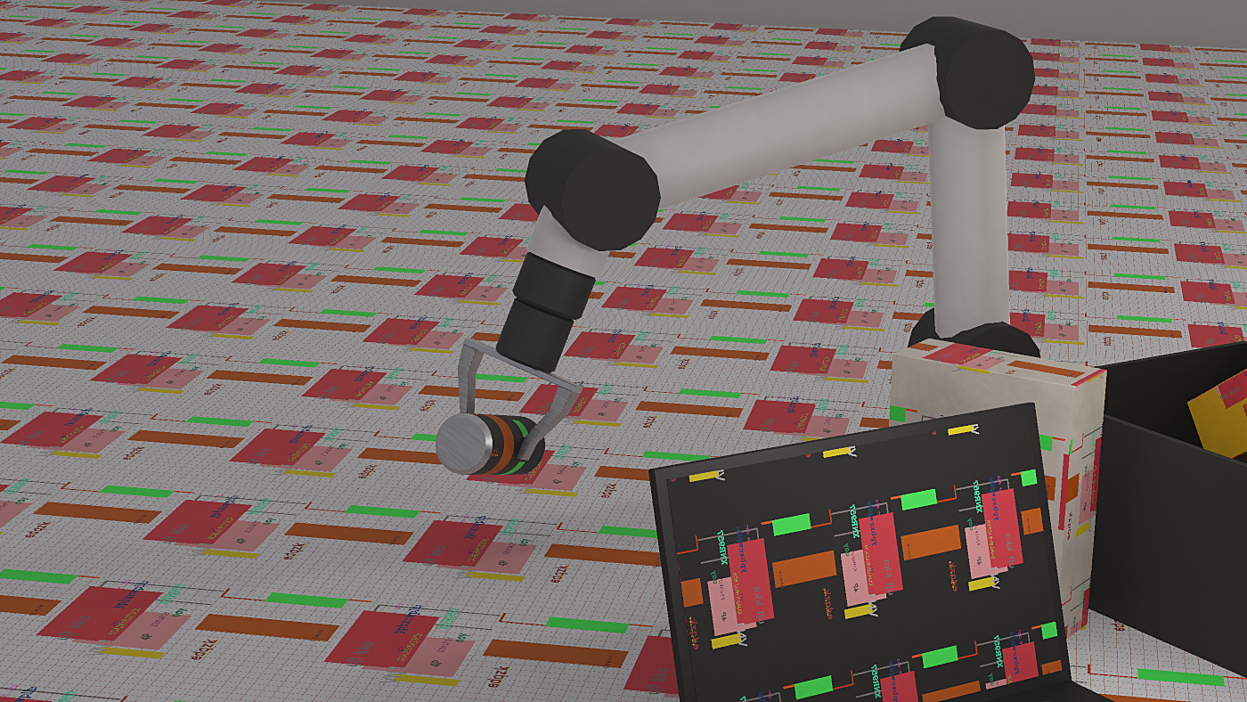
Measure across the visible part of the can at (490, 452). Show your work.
True size ≈ 5.1 cm
Endpoints: (490, 414), (490, 474)
Size in the image = 474 - 414 = 60 px
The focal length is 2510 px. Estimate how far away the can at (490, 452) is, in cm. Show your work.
Distance from the camera = focal length · true size / size in the image = 2510 · 5.1 / 60 = 213.3 cm
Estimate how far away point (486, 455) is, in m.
2.145
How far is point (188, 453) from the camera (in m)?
2.487
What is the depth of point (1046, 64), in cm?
525.3
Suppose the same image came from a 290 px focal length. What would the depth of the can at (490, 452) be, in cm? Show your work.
Distance from the camera = focal length · true size / size in the image = 290 · 5.1 / 60 = 24.6 cm
